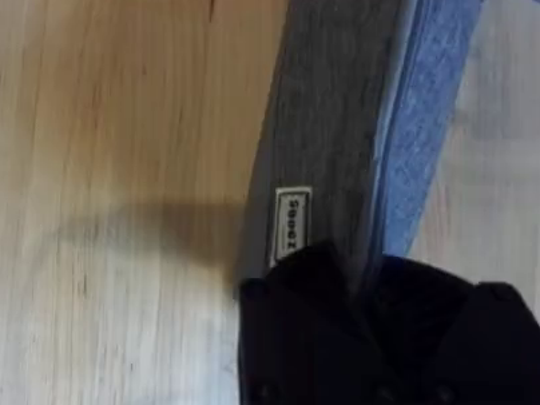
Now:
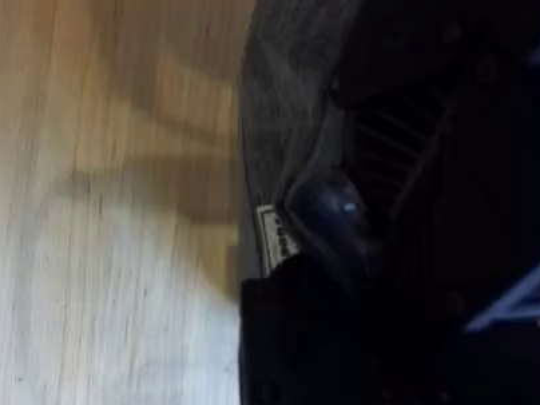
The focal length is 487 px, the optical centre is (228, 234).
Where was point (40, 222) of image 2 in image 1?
[27, 304]
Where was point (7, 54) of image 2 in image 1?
out of view
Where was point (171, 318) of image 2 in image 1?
[158, 393]
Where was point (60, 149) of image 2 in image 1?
[45, 232]
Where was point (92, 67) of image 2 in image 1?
[74, 153]
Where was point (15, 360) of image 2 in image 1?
out of view
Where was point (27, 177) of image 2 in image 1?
[13, 260]
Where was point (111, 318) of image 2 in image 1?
[99, 396]
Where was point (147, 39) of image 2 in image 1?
[125, 125]
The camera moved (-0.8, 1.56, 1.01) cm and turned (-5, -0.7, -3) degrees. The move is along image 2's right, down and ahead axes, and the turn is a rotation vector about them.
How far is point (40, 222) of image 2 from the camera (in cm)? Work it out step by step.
Match in image 1: (27, 304)
Lens distortion: small
Corrected for the turn = (27, 304) rotated by (5, 0.7, 3) degrees = (33, 251)
Parallax in y = 251 - 222 = 29 px
Pixels from centre = 251 - 234 = 17 px
Depth = (focal length × move down - pixels from centre × move ahead) / parallax = (487 × 1.56 - 17 × 1.01) / 29 = (759.72 - 17.17) / 29 = 742.55 / 29 = 25.6 cm
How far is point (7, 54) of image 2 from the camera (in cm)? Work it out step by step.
Match in image 1: out of view, so can't triangulate
Depth ≈ 26.1 cm
